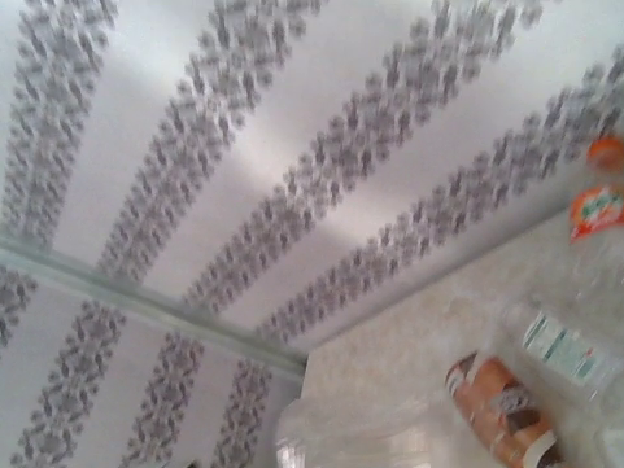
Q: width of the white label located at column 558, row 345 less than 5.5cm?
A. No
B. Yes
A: B.
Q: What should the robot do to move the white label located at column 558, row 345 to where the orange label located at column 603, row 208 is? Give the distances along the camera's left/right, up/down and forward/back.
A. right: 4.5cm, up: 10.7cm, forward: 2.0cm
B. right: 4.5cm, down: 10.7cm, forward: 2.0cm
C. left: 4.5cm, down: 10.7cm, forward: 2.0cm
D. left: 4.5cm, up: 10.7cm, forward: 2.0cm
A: A.
